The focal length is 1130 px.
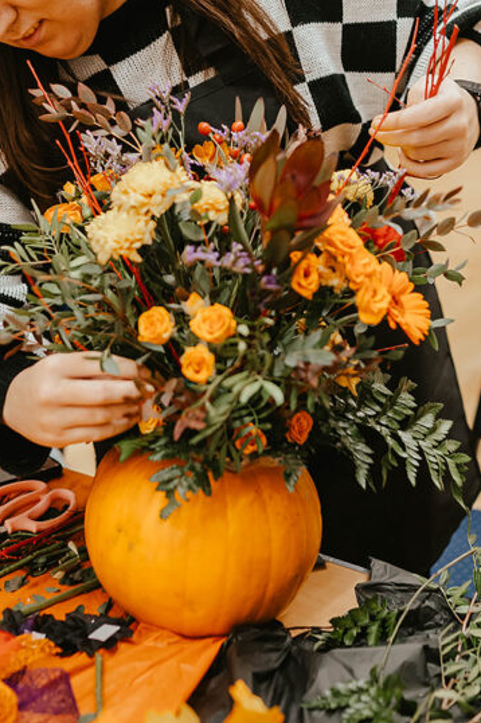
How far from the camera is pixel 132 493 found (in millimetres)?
956

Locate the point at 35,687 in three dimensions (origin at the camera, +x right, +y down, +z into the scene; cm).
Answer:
(-16, 25, 90)

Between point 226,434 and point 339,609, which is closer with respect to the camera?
point 226,434

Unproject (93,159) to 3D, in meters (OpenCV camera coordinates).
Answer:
(-0.13, -0.17, 0.96)

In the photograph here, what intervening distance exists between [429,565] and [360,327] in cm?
56

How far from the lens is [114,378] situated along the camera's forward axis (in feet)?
3.01

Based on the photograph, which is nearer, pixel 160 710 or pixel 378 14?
pixel 160 710

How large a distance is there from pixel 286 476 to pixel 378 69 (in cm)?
56

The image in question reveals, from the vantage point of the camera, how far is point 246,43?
117 centimetres

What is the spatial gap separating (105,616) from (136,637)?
36 millimetres

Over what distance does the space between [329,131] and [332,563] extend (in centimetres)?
47

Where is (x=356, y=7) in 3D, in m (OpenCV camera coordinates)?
(0.13, -0.39, 1.23)

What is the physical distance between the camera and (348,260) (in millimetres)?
826

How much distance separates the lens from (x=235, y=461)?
0.89 metres

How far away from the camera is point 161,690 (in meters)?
0.93

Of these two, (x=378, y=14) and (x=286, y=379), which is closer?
(x=286, y=379)

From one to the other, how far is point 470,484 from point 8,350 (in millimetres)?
588

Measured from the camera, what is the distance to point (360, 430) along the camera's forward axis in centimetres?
99

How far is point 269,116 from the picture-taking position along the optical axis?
3.97 ft

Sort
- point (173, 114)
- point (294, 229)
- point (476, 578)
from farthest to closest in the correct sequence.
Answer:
point (173, 114), point (476, 578), point (294, 229)

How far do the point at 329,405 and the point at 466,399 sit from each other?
8.27 ft

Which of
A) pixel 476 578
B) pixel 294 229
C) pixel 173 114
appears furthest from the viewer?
pixel 173 114

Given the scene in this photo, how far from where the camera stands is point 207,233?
859mm
